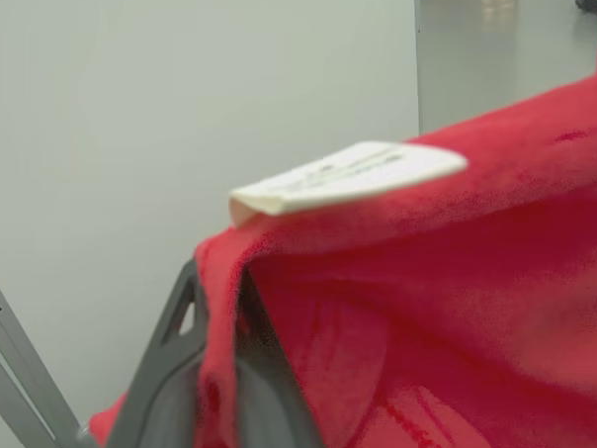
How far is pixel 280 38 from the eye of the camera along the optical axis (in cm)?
78.6

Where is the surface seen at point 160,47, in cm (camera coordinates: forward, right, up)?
(61.5, -17.8, 23.2)

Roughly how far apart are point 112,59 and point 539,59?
2.346 m

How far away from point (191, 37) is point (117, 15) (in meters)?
0.118

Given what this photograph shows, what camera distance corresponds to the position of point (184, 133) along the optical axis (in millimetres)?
673

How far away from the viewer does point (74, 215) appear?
563 millimetres

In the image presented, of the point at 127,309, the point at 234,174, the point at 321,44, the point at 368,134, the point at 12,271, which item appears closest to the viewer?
the point at 12,271

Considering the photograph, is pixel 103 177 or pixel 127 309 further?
pixel 127 309

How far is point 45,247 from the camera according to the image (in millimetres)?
541

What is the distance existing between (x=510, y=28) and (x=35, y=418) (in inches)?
119.59

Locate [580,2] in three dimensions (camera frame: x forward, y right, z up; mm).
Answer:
(2842, 1449, 1154)

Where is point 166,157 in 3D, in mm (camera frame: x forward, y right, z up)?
(658, -183, 95)

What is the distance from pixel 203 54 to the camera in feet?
2.200

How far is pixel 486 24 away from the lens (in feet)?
9.997

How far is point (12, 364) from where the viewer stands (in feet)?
1.761

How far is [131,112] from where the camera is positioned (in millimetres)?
599

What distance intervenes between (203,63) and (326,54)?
0.946 feet

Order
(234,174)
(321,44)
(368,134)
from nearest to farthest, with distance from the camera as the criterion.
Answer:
(234,174), (321,44), (368,134)

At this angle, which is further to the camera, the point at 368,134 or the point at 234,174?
the point at 368,134

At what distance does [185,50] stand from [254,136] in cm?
19.0

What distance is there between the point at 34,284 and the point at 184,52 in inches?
14.39

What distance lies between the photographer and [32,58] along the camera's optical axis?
1.588 ft

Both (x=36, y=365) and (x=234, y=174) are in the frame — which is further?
(x=234, y=174)
